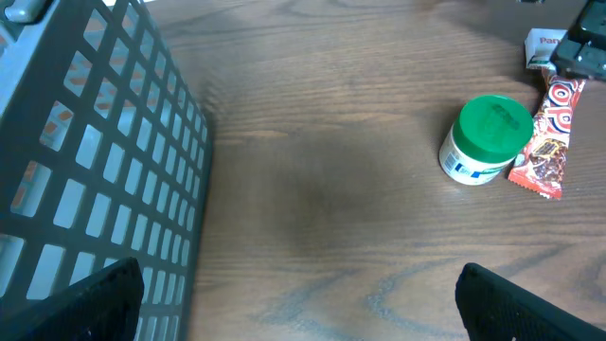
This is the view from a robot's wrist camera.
What distance separates pixel column 173, row 30 from the camera?
Answer:
53.6 cm.
Who's farther from the camera here, pixel column 230, row 166 or pixel column 469, row 107?
Answer:
Pixel column 230, row 166.
What's the depth to pixel column 402, row 34?
Answer:
46.0 cm.
Estimate the distance between the camera and pixel column 532, row 180.
Answer:
33.5 cm.
